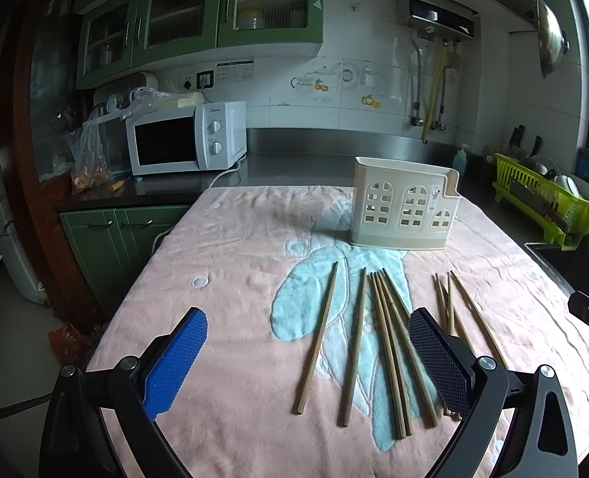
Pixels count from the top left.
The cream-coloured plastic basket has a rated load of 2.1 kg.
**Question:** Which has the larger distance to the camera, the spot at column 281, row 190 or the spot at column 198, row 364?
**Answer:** spot at column 281, row 190

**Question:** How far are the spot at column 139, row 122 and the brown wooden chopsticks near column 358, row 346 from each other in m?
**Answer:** 0.987

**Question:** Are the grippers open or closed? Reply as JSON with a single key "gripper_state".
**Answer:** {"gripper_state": "open"}

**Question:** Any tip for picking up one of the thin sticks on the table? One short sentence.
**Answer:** Pinch one stick gently near its middle, with the jaws closing across its length.

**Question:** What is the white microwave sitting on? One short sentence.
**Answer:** The white microwave is on the dark countertop.

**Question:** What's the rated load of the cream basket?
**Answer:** 2.1 kg

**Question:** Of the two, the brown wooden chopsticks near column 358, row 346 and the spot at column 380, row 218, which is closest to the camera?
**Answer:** brown wooden chopsticks near column 358, row 346

